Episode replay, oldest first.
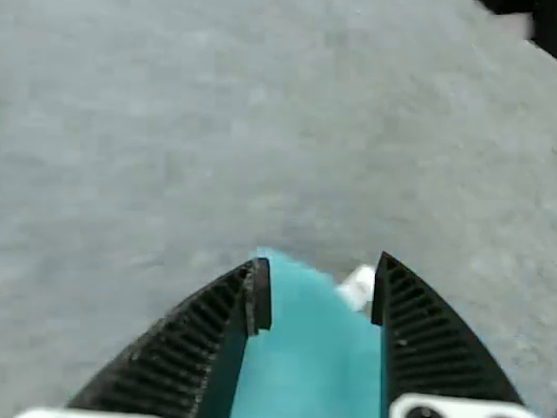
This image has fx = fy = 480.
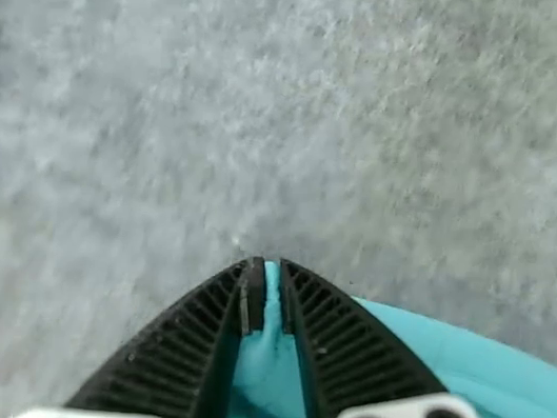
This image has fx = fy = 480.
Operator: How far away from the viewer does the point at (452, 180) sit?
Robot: 0.122 m.
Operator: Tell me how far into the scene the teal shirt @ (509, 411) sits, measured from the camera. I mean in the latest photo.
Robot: 0.124 m.
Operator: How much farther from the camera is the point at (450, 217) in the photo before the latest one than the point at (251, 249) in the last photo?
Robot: 0.093 m.
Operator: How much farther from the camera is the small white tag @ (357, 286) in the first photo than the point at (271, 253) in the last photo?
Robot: 0.072 m.
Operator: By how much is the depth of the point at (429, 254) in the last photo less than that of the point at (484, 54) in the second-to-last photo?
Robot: 0.105 m.
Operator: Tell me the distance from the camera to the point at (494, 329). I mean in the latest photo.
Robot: 0.131 m.
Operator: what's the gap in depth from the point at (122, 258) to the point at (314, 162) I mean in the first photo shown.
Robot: 0.029 m.
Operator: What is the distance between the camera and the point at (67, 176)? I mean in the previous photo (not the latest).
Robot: 0.163 m.
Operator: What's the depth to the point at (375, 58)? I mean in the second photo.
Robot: 0.113 m.
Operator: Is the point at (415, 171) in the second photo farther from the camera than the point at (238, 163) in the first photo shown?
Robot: No.
